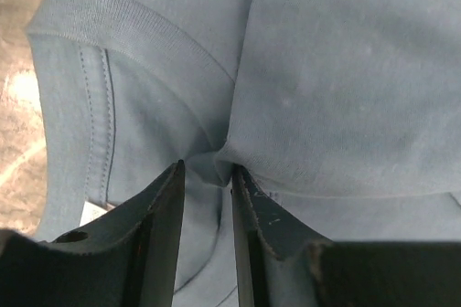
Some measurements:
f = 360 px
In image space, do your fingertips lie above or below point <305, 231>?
above
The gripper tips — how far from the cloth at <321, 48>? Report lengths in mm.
~68 mm
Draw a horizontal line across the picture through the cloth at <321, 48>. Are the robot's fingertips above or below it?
below
